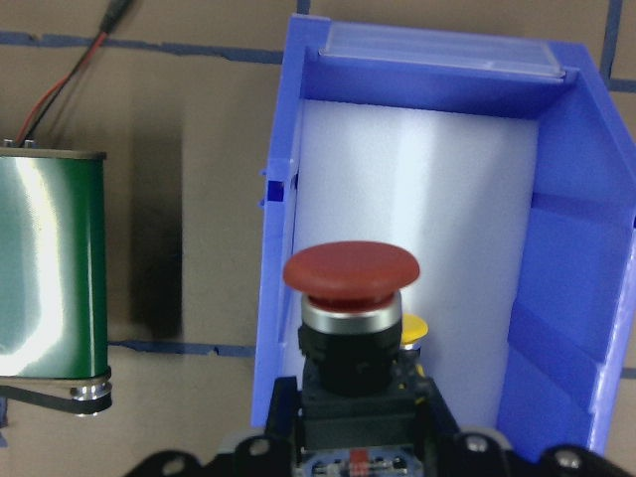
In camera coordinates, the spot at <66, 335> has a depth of 12 inches.
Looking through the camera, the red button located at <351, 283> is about 5 inches away.
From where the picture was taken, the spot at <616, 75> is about 14 inches away.
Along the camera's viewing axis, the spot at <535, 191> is 13 inches out.
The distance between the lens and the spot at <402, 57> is 11 inches.
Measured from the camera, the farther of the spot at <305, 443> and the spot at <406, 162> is the spot at <406, 162>.
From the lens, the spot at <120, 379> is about 16 inches away.
